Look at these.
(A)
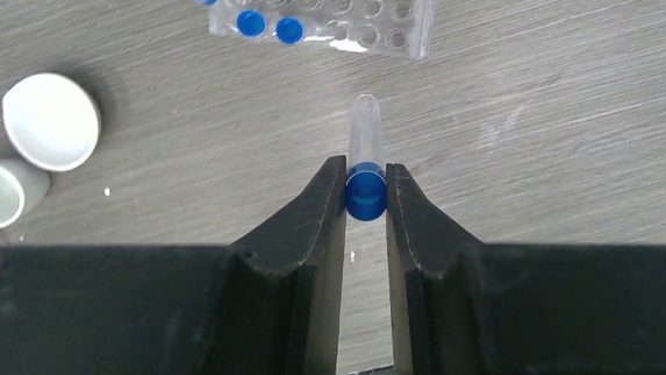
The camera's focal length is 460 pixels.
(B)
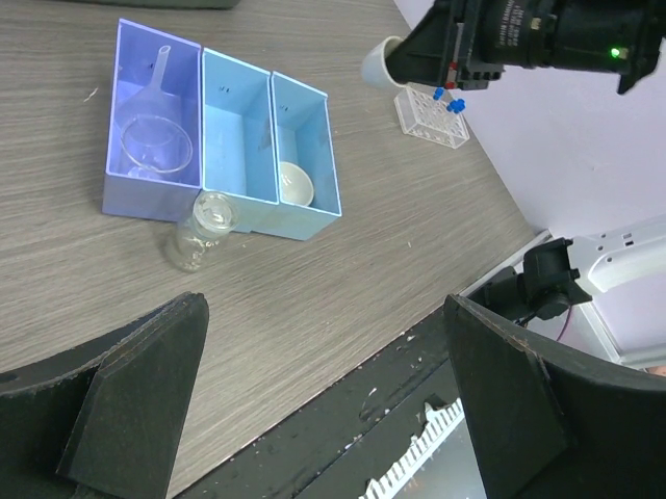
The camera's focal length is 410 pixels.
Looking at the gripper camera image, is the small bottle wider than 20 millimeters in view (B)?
yes
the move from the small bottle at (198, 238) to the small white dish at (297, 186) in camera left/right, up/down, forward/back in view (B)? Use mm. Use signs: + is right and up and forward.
[+71, +64, +129]
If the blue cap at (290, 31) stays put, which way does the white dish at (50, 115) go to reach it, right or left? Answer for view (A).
right
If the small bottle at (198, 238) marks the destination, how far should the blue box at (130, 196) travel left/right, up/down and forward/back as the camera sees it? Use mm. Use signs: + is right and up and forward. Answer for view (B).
[+60, -36, -4]
